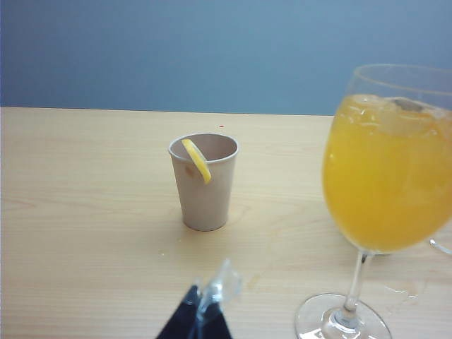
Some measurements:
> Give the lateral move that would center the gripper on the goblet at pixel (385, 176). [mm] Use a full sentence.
For the fingers to line up with the goblet at pixel (385, 176), the hand should shift 82 millimeters to the right.
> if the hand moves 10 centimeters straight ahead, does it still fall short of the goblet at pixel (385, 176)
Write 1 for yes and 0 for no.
0
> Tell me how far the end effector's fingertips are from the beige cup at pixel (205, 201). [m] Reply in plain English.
Straight-line range from the fingertips to the beige cup at pixel (205, 201): 0.24 meters.
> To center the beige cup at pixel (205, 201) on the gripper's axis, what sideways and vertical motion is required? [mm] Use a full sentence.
The alignment correction needed for the beige cup at pixel (205, 201) in the gripper's frame is 21 millimeters to the left and 111 millimeters down.
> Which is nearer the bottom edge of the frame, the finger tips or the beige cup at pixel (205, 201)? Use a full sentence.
The finger tips are closer to the bottom edge than the beige cup at pixel (205, 201).
